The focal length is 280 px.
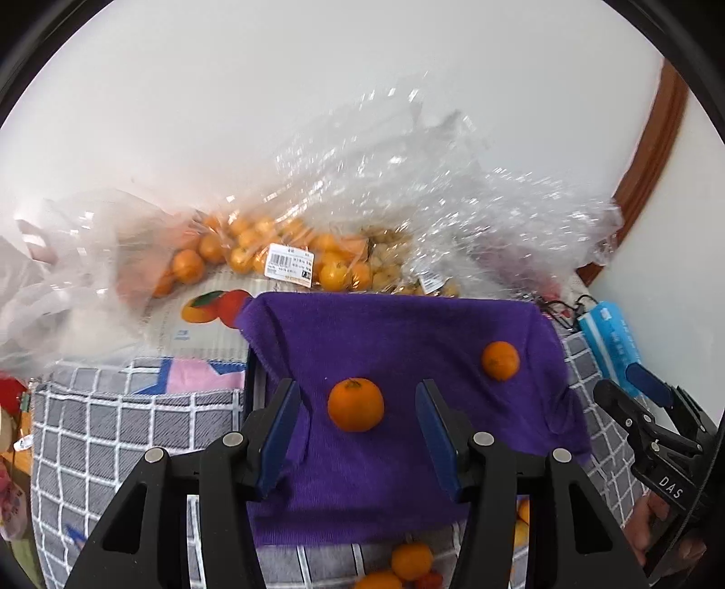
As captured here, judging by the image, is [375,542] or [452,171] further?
[452,171]

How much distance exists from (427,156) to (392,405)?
260 millimetres

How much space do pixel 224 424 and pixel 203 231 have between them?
22.4cm

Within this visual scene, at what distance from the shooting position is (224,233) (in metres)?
0.286

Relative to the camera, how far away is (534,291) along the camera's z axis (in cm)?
32.1

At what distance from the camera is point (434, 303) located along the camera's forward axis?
0.913 ft

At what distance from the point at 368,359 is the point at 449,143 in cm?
26.0

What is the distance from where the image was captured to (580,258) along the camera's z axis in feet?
1.222

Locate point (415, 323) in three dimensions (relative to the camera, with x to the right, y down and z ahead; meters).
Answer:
(0.060, 0.009, 0.283)

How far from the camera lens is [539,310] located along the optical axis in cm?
32.8

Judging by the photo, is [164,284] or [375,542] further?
[164,284]

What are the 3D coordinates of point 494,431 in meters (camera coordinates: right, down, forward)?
(0.132, 0.113, 0.231)

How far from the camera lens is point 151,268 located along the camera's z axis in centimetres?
20.2

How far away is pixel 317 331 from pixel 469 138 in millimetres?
291

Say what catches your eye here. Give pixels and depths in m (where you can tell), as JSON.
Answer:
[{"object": "grey checked blanket", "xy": [113, 431]}, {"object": "purple cloth", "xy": [407, 452], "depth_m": 0.211}]

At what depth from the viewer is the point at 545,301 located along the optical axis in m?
0.333

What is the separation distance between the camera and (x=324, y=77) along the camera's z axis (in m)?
0.215

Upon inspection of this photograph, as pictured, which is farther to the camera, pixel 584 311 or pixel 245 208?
pixel 584 311
